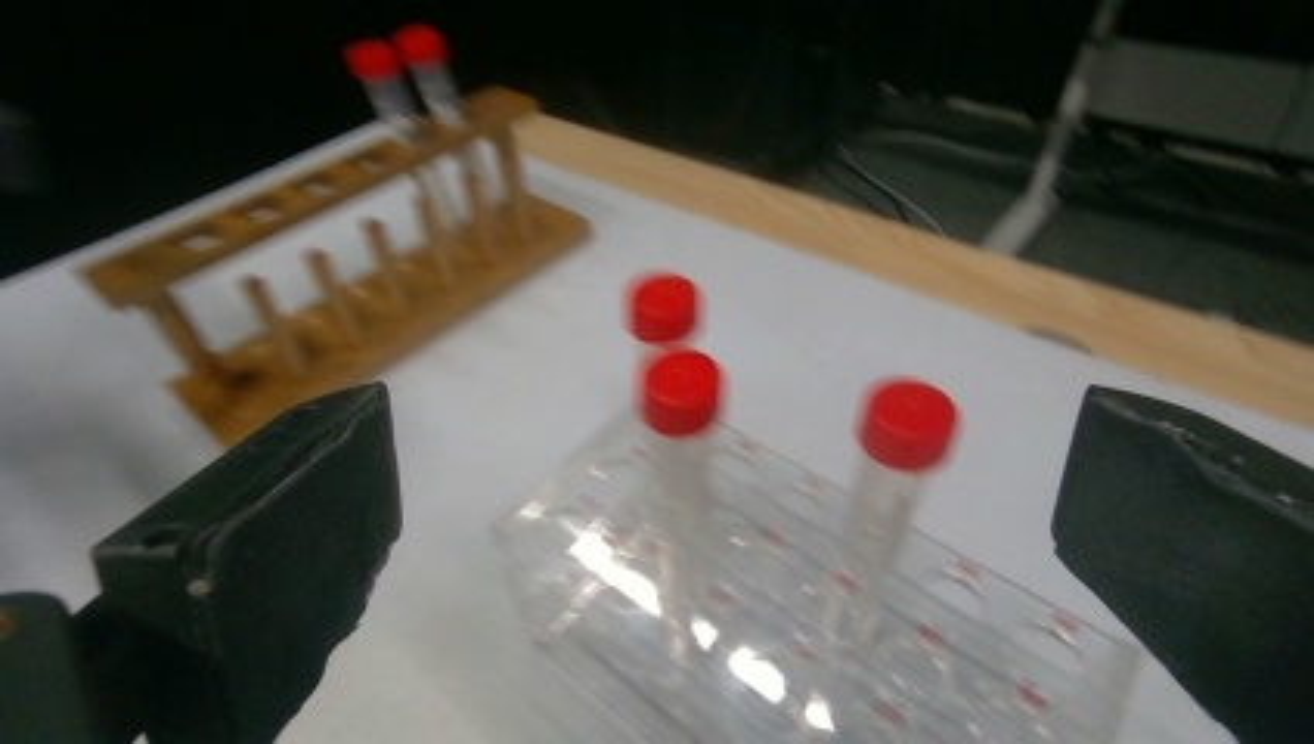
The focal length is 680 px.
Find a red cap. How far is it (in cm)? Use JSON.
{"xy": [906, 435], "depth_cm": 14.5}
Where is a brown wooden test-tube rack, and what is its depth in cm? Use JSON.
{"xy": [326, 345], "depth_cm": 34.6}
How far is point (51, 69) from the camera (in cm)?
66.9
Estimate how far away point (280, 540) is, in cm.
6.4
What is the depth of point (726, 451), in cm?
21.8
